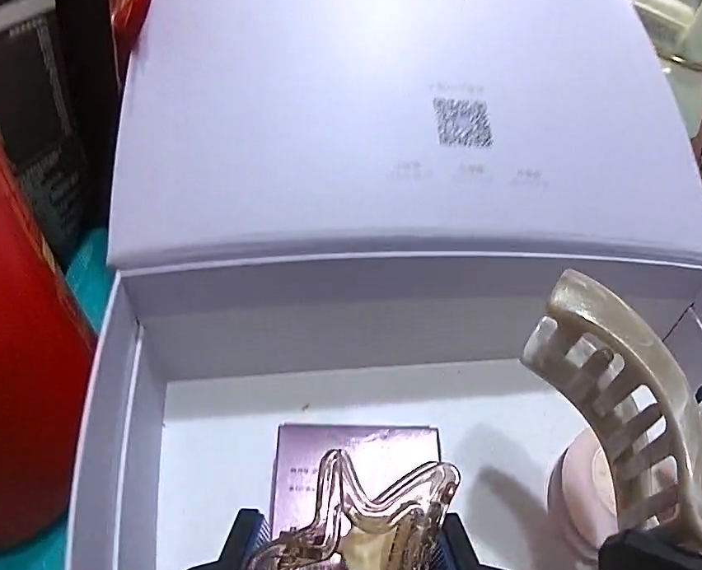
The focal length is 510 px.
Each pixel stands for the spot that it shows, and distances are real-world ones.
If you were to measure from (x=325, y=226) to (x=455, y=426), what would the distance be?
0.082m

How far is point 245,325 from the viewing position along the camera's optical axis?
0.158 meters

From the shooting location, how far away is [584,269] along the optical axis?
0.526 ft

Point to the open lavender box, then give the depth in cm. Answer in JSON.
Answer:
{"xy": [115, 430], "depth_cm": 11.7}

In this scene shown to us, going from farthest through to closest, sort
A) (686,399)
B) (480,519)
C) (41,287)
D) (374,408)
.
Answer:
(374,408) → (480,519) → (41,287) → (686,399)

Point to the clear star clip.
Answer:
[346,545]

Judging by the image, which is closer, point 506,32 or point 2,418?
point 2,418

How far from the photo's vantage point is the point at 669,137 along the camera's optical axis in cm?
17.7

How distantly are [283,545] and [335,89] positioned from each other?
13.5 cm

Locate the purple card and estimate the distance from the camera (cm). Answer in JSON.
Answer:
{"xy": [358, 442], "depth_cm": 14.5}

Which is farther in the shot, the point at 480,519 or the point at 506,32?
the point at 506,32

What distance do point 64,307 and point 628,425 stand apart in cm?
15.7

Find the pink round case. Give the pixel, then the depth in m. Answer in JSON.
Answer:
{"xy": [581, 496], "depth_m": 0.138}

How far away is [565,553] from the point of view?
13.6cm

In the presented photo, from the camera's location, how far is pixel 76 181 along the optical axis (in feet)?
0.649

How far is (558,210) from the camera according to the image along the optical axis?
0.158m

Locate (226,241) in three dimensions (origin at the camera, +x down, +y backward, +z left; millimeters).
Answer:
(-13, -141, 35)

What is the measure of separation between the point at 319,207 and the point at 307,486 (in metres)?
0.080

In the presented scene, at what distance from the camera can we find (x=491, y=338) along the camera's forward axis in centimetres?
17.9

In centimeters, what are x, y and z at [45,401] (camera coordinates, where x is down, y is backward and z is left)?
(2.9, -12.0, 8.5)

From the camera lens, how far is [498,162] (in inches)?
6.26
